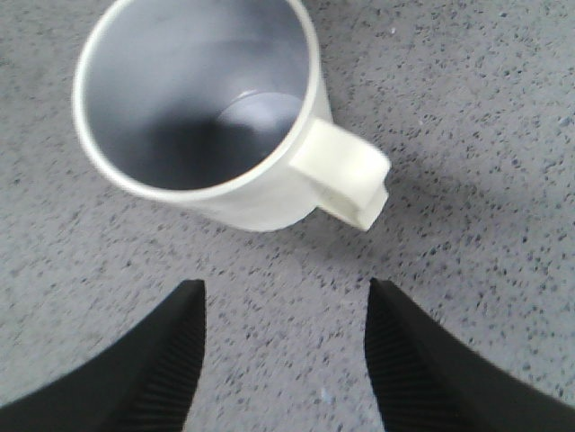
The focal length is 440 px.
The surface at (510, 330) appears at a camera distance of 19.6 cm.
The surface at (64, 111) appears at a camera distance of 26.8 cm.
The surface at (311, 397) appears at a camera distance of 20.7 cm.
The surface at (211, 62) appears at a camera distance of 20.8 cm.
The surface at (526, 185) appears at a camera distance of 20.6 cm.
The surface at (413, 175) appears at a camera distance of 21.8 cm.
